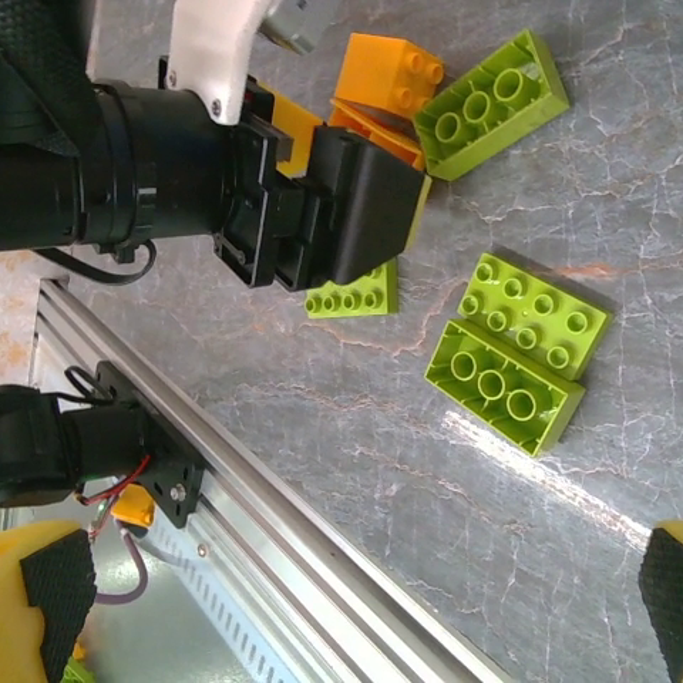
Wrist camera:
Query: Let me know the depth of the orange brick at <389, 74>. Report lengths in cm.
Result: 26.3
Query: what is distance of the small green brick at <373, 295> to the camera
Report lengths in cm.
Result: 29.7
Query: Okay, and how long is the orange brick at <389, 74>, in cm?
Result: 4.8
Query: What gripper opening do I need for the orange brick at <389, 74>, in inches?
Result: 1.3
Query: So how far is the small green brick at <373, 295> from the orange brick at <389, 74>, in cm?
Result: 10.8
